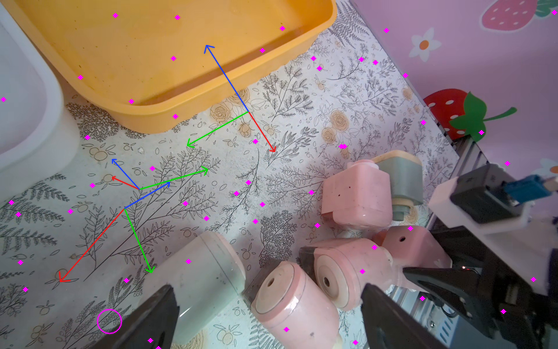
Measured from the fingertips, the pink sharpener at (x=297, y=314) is 7.3 centimeters away.
